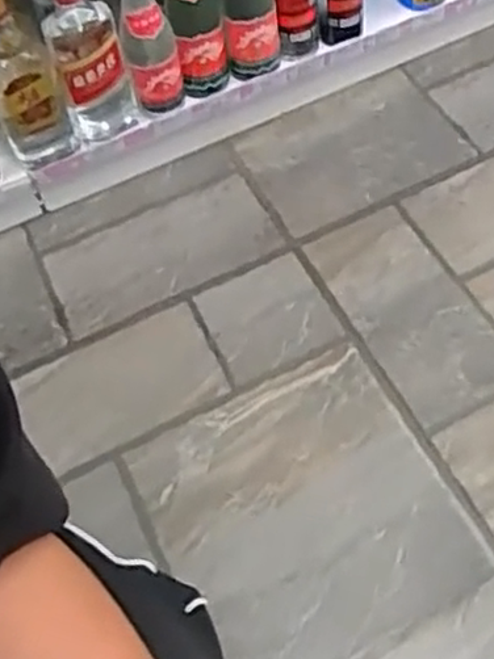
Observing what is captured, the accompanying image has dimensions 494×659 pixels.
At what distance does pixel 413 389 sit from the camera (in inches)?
37.66

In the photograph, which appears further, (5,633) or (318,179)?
(318,179)

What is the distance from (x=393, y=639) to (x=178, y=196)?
2.039 feet

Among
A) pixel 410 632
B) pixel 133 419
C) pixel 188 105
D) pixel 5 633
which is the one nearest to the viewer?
pixel 5 633

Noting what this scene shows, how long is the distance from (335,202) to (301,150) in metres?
0.105

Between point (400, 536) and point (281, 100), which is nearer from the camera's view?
point (400, 536)

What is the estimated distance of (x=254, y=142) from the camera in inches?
46.11

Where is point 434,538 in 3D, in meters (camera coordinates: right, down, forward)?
(0.189, 0.207, 0.876)

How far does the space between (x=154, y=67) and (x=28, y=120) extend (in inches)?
6.51

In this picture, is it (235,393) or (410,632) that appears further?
(235,393)

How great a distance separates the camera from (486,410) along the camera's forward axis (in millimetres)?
937

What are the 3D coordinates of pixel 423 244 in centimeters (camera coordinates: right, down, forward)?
(22.6, -10.8, 105.3)

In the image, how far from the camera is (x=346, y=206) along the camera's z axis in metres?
1.105

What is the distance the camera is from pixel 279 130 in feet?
3.843

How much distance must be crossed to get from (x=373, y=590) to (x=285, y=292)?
0.364 metres

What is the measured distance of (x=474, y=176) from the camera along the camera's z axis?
3.600 ft

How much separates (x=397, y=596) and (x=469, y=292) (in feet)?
1.181

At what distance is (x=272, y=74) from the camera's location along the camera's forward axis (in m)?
1.102

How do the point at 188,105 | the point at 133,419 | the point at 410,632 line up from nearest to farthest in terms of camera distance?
the point at 410,632 < the point at 133,419 < the point at 188,105

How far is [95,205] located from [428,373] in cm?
50.9

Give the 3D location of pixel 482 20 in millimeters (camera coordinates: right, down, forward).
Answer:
(359, -468, 1200)

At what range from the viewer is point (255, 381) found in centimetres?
99.2

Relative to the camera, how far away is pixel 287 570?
2.878 feet
